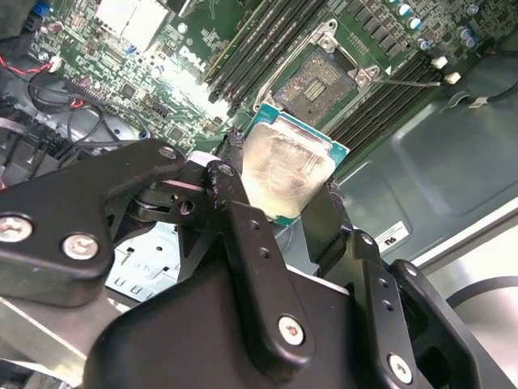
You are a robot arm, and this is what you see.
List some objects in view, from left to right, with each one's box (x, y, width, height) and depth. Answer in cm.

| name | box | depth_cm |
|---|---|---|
| black cable | [28, 71, 46, 43] | 28.8 |
| green motherboard | [31, 0, 487, 152] | 28.5 |
| black cable | [55, 105, 52, 61] | 26.7 |
| black cable | [58, 147, 24, 22] | 27.0 |
| black cable | [76, 140, 62, 9] | 30.6 |
| black ram slot | [207, 0, 85, 89] | 28.4 |
| black ram slot | [222, 0, 85, 97] | 26.1 |
| black ram slot | [229, 0, 97, 114] | 28.8 |
| metal cpu socket | [274, 48, 83, 78] | 28.9 |
| black ram slot | [329, 53, 113, 107] | 30.1 |
| black cable | [461, 81, 57, 24] | 23.5 |

